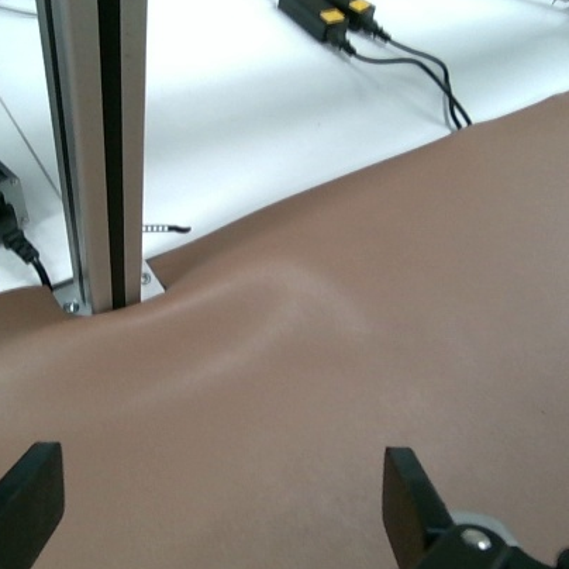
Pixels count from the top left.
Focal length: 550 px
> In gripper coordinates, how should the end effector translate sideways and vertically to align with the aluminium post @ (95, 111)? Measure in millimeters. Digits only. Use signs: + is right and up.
-71, 132
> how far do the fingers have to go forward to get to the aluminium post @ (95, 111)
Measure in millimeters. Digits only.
118
